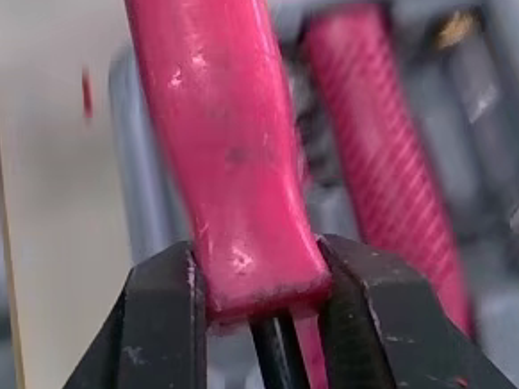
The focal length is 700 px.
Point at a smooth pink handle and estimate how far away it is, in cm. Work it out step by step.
Location: (214, 79)
Edge pixels: (139, 72), (274, 39)
Apparent span = √((274 - 139)² + (72 - 39)²) = 139 px
True span ≈ 2.1 cm
Distance from the camera = focal length × true span / apparent span = 700 × 2.1 / 139 = 10.6 cm
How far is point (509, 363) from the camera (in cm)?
16.2
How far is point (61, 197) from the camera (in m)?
0.213
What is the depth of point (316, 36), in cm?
19.6
